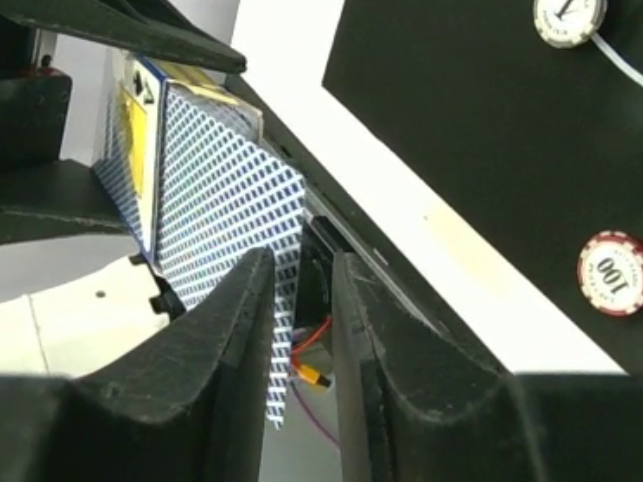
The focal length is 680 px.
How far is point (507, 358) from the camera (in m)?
0.410
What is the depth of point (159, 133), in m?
0.215
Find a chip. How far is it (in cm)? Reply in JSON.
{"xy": [614, 265], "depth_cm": 33.8}
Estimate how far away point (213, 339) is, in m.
0.094
